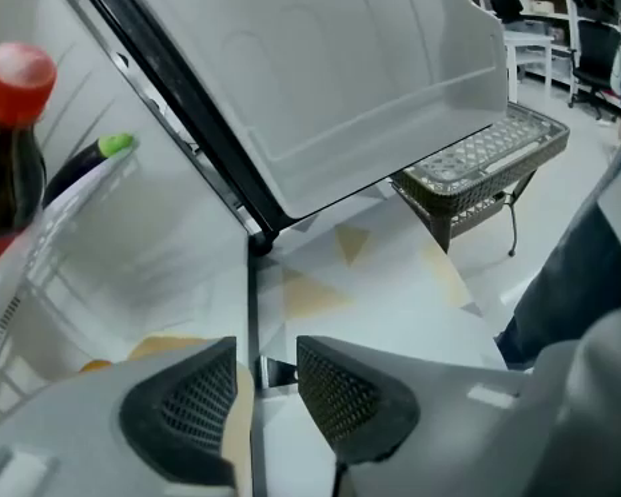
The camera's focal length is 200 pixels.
In camera coordinates, the point at (362, 127) has a depth of 21.4 cm.
Measured from the camera, the closer of the point at (262, 334) and the point at (438, 230) is the point at (262, 334).
For the point at (353, 245) versus the point at (420, 254), the deeper object is the point at (353, 245).
Relative to the camera, the point at (286, 79) sits at a depth of 16.3 cm.
The depth of the point at (389, 74) is 18.2 cm.
The distance of the point at (438, 230) from the point at (286, 79) is about 48.8 cm.
